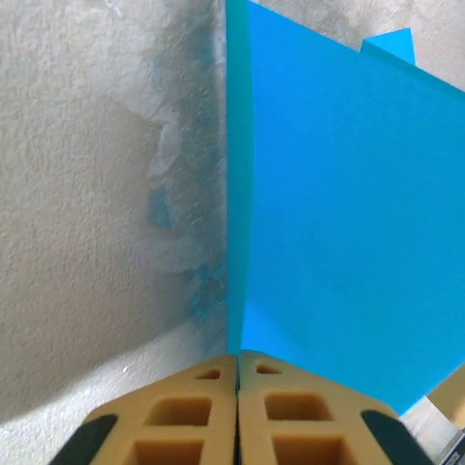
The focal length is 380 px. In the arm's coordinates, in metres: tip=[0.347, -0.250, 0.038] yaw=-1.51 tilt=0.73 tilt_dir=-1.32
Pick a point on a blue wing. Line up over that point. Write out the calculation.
Blue wing: at (362, 214)
Where the gripper would land: (187, 331)
Error right in the image ≈ 0.034 m
Error up in the image ≈ 0.035 m
Image right, in the arm's axes = (cos(yaw), sin(yaw)) = (cos(-1.51), sin(-1.51)) = (0.061, -0.998)
Image up, in the arm's axes = (-sin(yaw), cos(yaw)) = (0.998, 0.061)
Move = error right * image right + error up * image up = 0.034 * (0.061, -0.998) + 0.035 * (0.998, 0.061) = (0.037, -0.032) m
New position = tip + move = (0.347, -0.250) + (0.037, -0.032) = (0.384, -0.282) m
Distance to move = sqrt(0.037^2 + (-0.032)^2) = 0.049 m
Lined up to begin with (within 0.02 m)? 0.049 >= 0.02, so no
